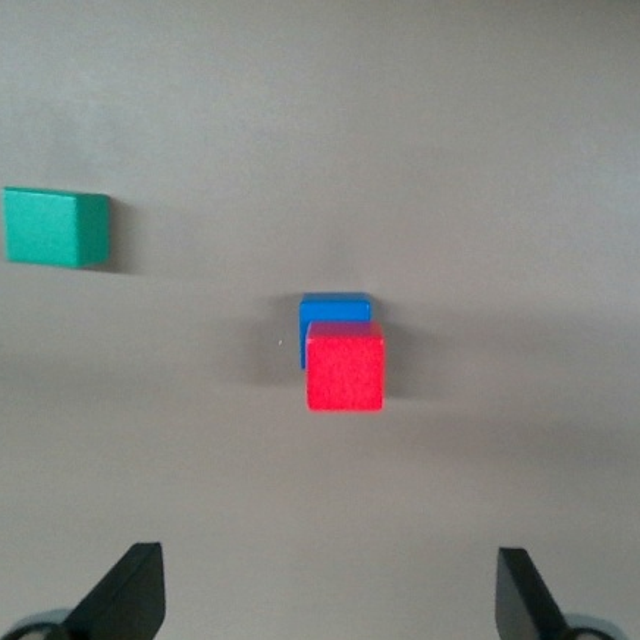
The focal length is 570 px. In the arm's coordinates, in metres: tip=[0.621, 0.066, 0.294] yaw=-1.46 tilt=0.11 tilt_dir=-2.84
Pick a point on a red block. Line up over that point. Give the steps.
Red block: at (345, 353)
Spot straight below the gripper: (346, 384)
Offset right in the picture ≈ 0.000 m
Offset up in the picture ≈ 0.020 m
Picture right, in the arm's axes = (cos(yaw), sin(yaw)) = (cos(-1.46), sin(-1.46)) = (0.111, -0.994)
Picture up, in the arm's axes = (-sin(yaw), cos(yaw)) = (0.994, 0.111)
Move = offset right · picture right + offset up · picture up = 0.000 · (0.111, -0.994) + 0.020 · (0.994, 0.111) = (0.020, 0.002) m
Goal = tip + move = (0.621, 0.066) + (0.020, 0.002) = (0.641, 0.068) m
Length of the move = √(0.020² + 0.002²) = 0.02010 m
Lined up to begin with (within 0.02 m)? 0.02010 ≥ 0.02, so no
